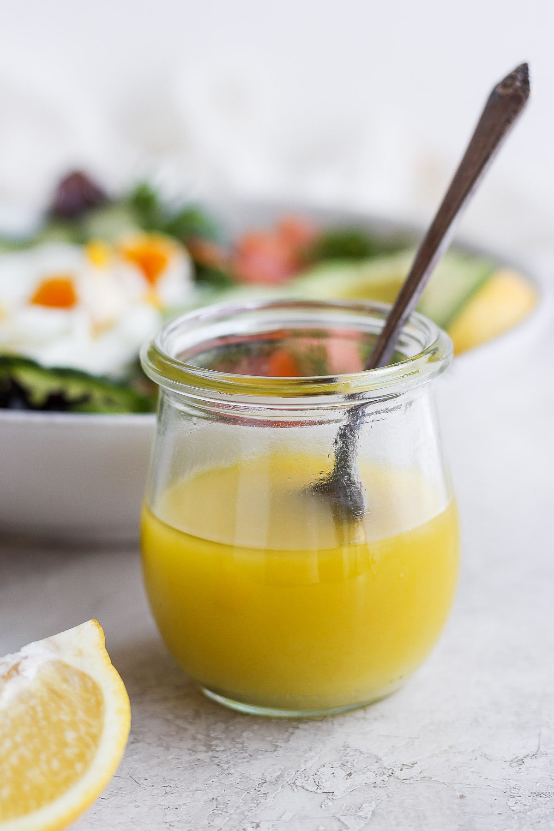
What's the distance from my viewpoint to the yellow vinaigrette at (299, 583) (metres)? The depth is 0.291 m.
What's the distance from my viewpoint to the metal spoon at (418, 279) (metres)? The depth is 0.315 m.
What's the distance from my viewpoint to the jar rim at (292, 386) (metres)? The depth is 0.283 m.
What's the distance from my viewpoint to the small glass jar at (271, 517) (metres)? The depth is 0.292 m.
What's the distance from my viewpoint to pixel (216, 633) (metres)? The depth is 0.301 m.
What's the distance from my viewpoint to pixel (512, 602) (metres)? The depth is 0.365 m.
